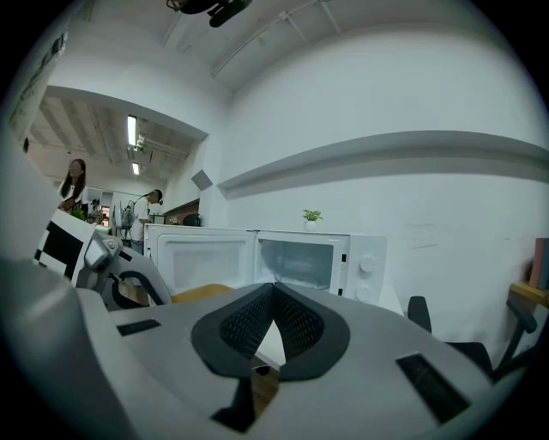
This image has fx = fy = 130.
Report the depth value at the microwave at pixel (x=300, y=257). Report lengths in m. 0.67 metres
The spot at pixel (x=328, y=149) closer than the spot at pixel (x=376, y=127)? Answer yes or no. No
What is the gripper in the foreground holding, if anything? The gripper does not appear to be holding anything.
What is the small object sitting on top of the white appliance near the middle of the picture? It is a small green plant in a white pot.
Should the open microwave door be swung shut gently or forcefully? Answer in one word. Gently
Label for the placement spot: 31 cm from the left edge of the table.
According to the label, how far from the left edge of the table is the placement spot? The label puts the spot 31 cm from the left edge of the table.
